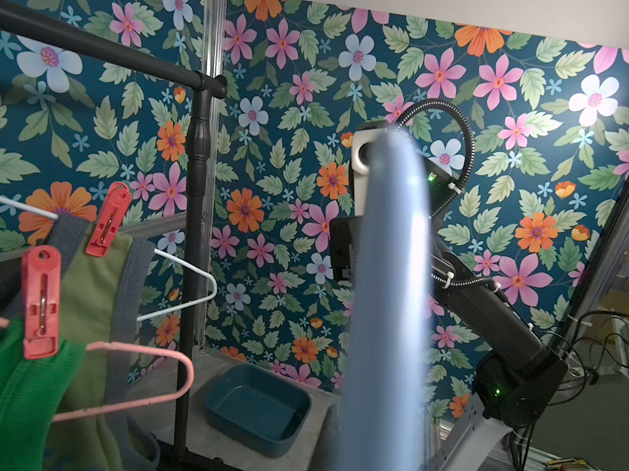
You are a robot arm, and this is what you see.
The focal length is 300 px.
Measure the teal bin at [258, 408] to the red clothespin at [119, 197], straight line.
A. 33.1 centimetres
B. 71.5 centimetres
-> B
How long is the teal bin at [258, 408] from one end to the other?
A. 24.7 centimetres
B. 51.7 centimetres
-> A
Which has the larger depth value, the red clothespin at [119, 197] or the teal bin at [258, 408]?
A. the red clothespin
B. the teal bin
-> B
